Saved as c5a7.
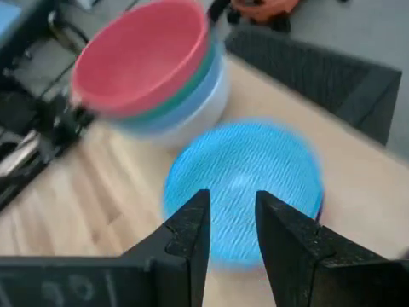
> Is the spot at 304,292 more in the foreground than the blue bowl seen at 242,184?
yes
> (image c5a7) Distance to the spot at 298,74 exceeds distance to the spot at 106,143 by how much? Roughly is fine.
The spot at 298,74 sits 0.20 m further back.
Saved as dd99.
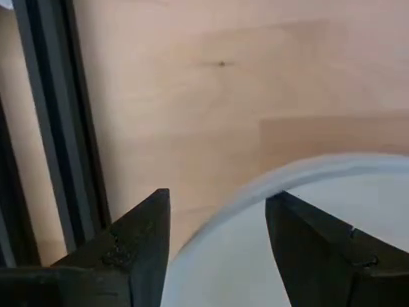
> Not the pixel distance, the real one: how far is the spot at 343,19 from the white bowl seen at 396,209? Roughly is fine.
My estimate is 0.10 m.
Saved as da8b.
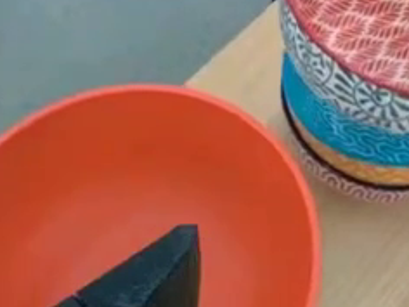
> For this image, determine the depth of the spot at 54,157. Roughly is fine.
I'd say 0.25 m.
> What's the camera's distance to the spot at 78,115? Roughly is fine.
I'd estimate 0.25 m.
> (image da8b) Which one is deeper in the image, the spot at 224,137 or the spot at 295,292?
The spot at 224,137 is further away.
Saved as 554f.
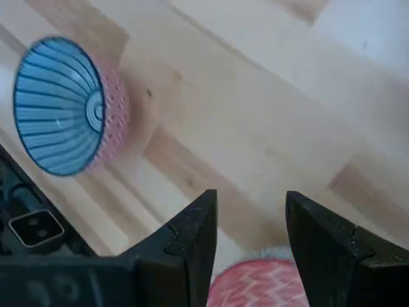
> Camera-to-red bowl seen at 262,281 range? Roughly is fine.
Somewhere near 0.17 m.
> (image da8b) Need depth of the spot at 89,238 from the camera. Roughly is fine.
Estimated at 0.28 m.
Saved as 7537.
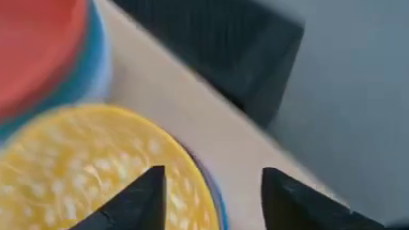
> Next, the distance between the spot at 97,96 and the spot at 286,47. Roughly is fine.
About 0.62 m, straight-line.
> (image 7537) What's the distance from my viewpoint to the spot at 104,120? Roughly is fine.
I'd say 0.17 m.
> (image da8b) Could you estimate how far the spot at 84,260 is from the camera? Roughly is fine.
It's about 0.28 m away.
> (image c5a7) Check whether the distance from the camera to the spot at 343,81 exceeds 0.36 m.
yes
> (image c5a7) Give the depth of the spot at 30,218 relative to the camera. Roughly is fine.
Somewhere near 0.65 m.
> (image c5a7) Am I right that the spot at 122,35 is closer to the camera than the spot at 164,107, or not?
no
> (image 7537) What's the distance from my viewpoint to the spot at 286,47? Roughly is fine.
I'd estimate 0.79 m.
